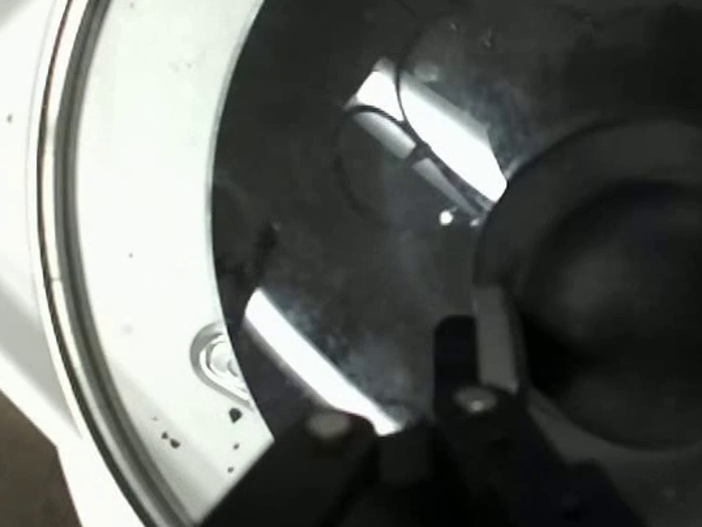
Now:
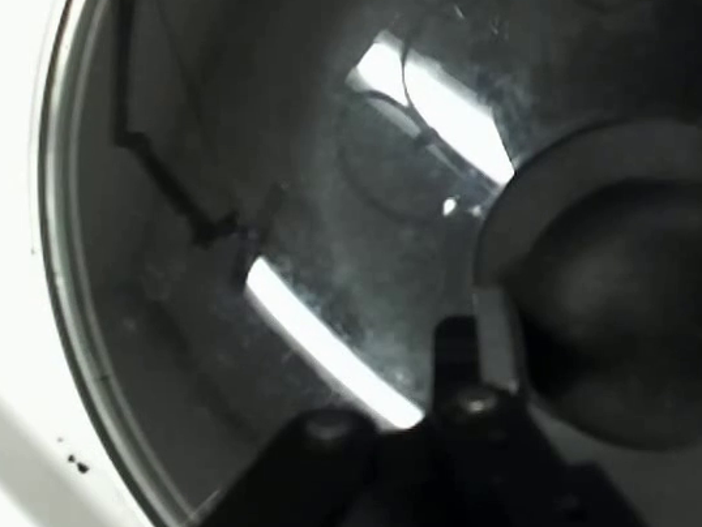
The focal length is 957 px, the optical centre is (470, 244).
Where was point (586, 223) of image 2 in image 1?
moved
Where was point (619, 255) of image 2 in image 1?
moved
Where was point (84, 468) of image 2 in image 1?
[174, 445]
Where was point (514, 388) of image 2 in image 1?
on the gripper
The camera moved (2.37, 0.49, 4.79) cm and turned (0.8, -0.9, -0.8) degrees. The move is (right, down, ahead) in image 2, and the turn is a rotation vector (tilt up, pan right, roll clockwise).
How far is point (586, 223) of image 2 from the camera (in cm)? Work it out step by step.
In image 1: it moved, so can't triangulate
Estimated depth ≈ 15.5 cm
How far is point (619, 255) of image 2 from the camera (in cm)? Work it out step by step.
In image 1: it moved, so can't triangulate
Estimated depth ≈ 15.2 cm
